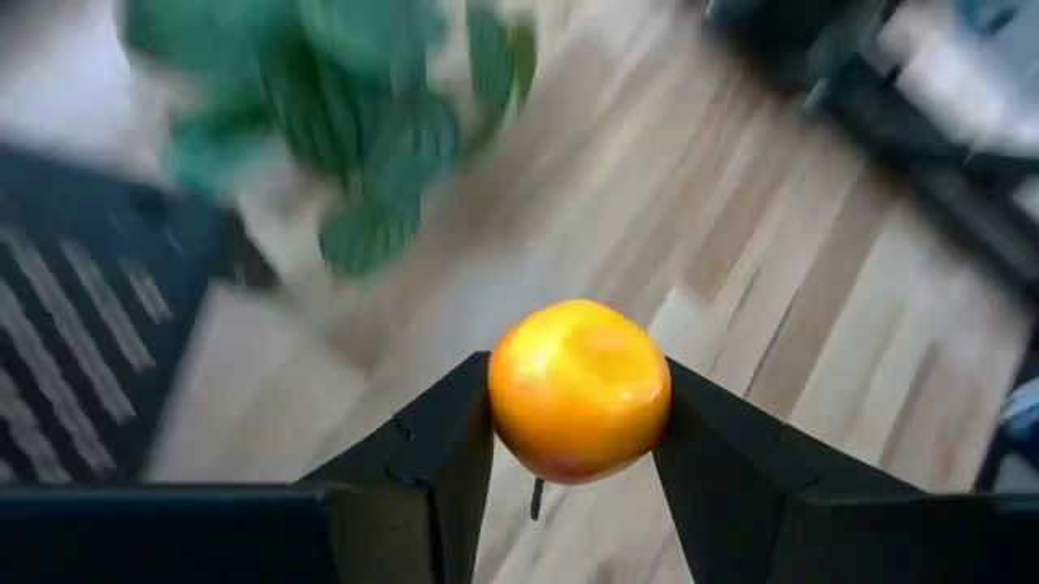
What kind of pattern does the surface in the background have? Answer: It has a wood-grain pattern of light and darker brown strips.
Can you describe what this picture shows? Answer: A black gripper holds a shiny, round orange fruit-like object above a wood-look surface, with blurry green leaves and dark items in the background.
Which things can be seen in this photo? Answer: Round orange object, black gripper fingers, green leaves, wood-look surface, dark striped item
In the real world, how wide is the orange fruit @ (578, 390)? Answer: 32 mm
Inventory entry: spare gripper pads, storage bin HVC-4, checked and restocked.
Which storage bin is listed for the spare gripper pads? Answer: Bin HVC-4
